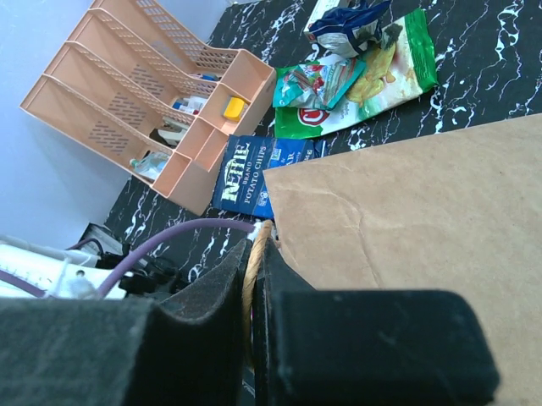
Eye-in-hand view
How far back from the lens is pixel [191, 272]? 60.5 cm
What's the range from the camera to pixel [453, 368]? 3.0 cm
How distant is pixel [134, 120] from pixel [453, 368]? 87.3 cm
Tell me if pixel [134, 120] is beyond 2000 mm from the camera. No
